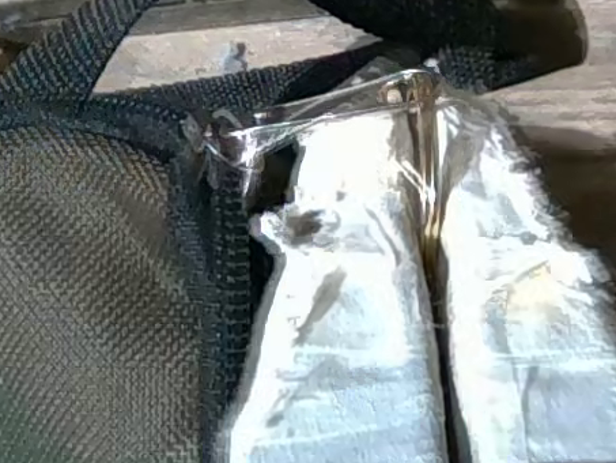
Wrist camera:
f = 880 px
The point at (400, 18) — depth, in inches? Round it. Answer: 7 inches.
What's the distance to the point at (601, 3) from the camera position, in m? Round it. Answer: 0.25 metres.
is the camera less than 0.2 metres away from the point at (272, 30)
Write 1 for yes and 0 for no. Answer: 0
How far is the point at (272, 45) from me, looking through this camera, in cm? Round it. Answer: 30 centimetres.
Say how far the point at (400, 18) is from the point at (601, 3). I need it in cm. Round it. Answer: 10 centimetres.
